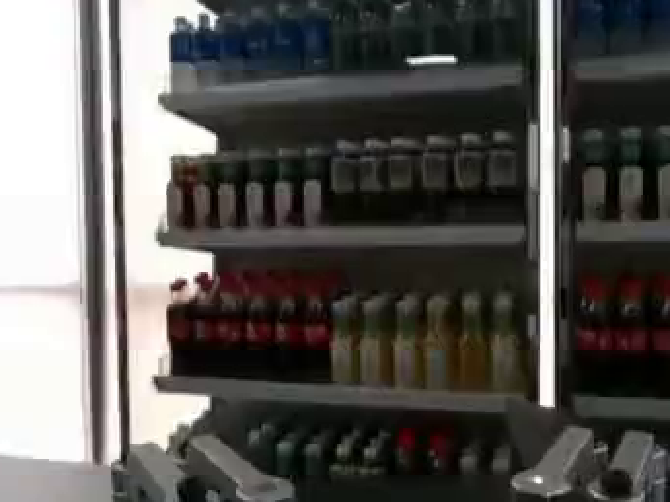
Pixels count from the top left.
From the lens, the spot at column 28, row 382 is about 258.5cm away.
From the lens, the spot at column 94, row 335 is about 241.8cm away.
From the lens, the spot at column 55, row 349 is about 253.8cm away.
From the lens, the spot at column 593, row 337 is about 127.8cm away.
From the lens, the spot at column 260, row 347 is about 154.9cm away.
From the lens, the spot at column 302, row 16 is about 158.0cm away.
